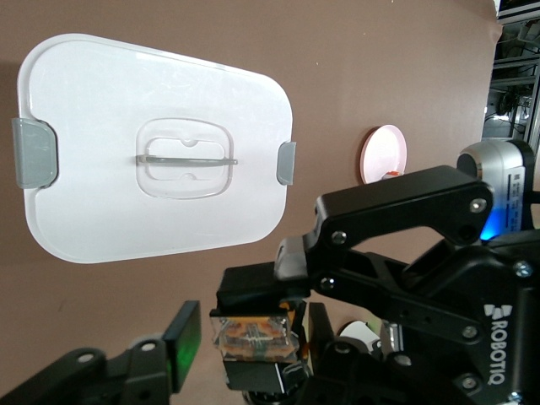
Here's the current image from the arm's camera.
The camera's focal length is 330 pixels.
(1) How far into the scene is the switch near 256,335, counting from the camera?
A: 0.125 m
B: 0.268 m
C: 0.183 m
D: 0.086 m
Solution: A
(2) Estimate how far from the lens point 306,392 is.
A: 0.046 m
B: 0.086 m
C: 0.158 m
Solution: B
(3) Would point 462,344 be farther from the viewpoint than point 309,104?
A: Yes
B: No
Solution: B
(4) depth of point 67,158 relative to point 284,378, how much more
A: 0.323 m
B: 0.192 m
Solution: B
(5) Would you say point 50,328 sits under 0.2 m away from the camera?
A: No
B: Yes
Solution: A
(6) What's the distance from my viewpoint to point 85,58?
A: 0.193 m
B: 0.522 m
C: 0.317 m
D: 0.117 m
Solution: C
